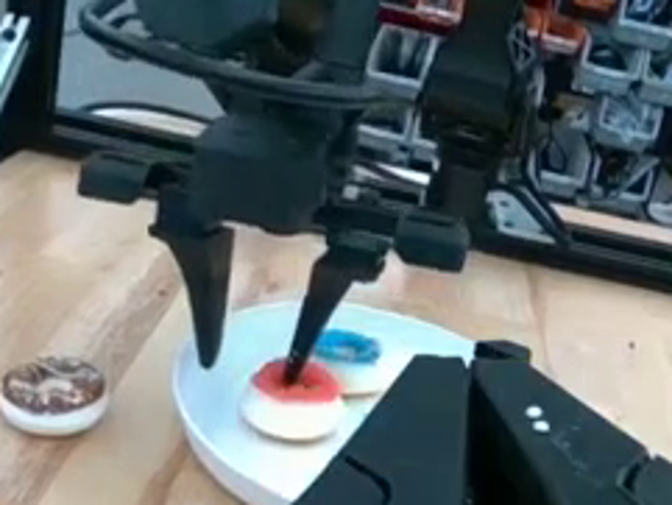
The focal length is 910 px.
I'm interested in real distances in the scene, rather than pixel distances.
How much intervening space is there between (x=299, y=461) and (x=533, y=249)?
369 millimetres

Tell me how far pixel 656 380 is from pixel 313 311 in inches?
10.47

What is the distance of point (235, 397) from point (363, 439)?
368mm

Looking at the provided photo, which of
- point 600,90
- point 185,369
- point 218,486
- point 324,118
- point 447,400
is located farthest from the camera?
point 600,90

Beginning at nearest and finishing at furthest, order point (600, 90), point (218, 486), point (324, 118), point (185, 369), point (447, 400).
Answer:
point (447, 400), point (324, 118), point (218, 486), point (185, 369), point (600, 90)

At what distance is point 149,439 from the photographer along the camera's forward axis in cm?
41.4

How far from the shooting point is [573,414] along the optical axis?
8.1 cm

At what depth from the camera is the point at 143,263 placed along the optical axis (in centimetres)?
58.4

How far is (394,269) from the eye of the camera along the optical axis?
0.66 meters

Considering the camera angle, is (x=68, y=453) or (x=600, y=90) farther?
(x=600, y=90)

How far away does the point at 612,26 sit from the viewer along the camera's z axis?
199.6cm

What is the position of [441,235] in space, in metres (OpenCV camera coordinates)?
(0.047, -0.007, 0.394)

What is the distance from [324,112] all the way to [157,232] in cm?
10.5

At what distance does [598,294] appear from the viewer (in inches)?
27.13

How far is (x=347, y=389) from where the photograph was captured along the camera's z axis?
1.479 feet

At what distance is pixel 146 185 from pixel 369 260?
0.352 ft

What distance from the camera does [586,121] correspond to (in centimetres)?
209.5

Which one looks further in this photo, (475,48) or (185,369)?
(475,48)

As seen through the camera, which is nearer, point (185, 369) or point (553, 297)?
point (185, 369)

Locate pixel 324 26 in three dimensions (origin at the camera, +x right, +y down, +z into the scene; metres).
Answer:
(-0.004, -0.092, 0.367)

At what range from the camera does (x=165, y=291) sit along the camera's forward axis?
0.55m

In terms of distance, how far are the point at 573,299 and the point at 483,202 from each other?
0.356ft

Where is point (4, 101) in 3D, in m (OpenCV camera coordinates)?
(-0.253, -0.115, 0.700)
